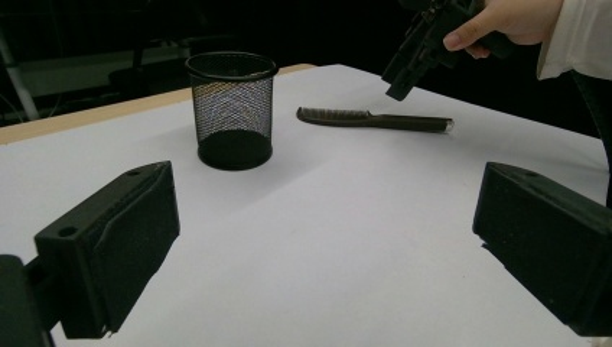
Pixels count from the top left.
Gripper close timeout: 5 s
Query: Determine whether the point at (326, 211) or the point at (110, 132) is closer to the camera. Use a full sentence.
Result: The nearer to the camera, of the point at (326, 211) and the point at (110, 132), is the point at (326, 211).
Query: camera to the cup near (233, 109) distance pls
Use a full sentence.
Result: The camera depth at the cup near (233, 109) is 0.290 meters.
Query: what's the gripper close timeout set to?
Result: The gripper close timeout is 5 s.
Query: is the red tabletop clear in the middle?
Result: The tabletop is white, and yes, clear
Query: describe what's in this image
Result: A black mesh cup and a dark comb sit on a white tabletop between two black gripper jaws, with a hand holding a black device at the upper right.
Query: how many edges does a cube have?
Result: 12 edges
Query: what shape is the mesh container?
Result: Roughly cylindrical, open top
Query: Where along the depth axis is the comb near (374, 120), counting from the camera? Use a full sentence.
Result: The distance from the camera to the comb near (374, 120) is 0.436 meters.
